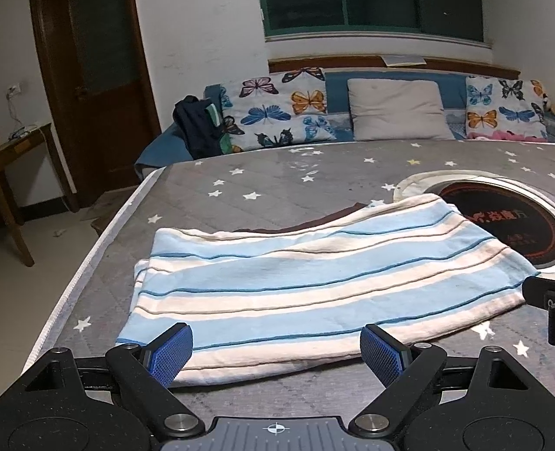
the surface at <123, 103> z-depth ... 215 cm
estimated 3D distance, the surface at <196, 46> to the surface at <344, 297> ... 206 cm
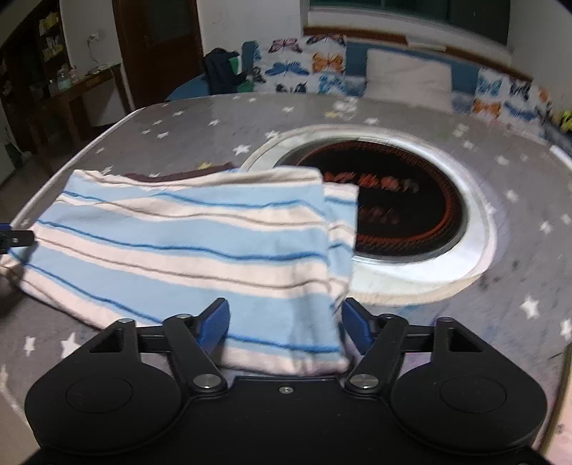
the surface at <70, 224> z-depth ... 24 cm
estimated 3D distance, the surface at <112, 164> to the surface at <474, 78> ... 212 cm
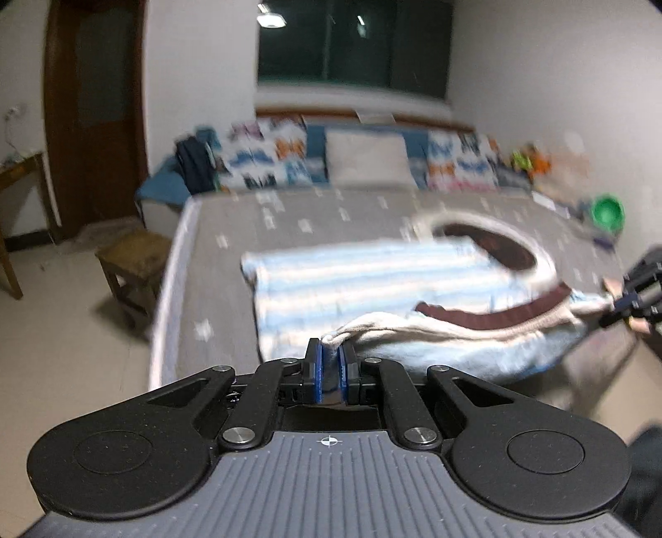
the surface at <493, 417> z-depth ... 6 cm
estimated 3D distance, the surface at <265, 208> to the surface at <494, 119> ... 267 cm
